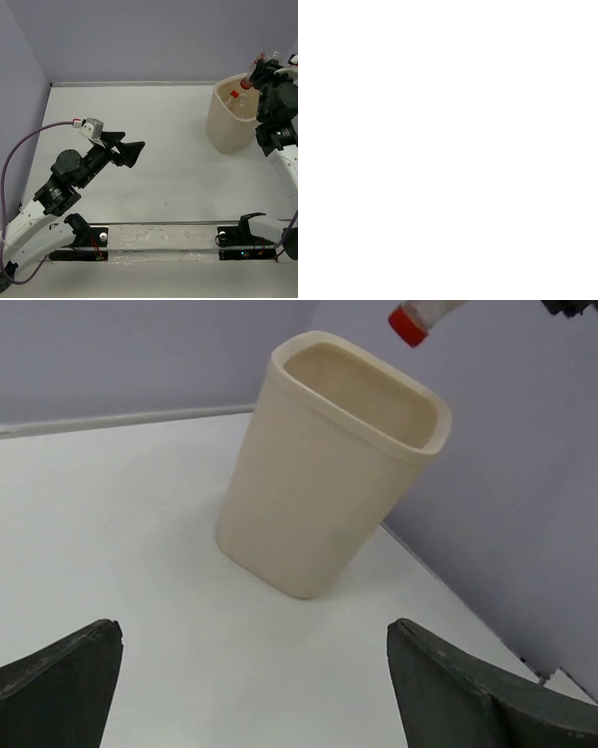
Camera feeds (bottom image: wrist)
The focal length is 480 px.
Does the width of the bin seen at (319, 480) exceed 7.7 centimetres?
Yes.
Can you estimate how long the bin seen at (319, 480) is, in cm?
31.9 centimetres.
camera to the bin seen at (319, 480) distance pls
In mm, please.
517 millimetres.
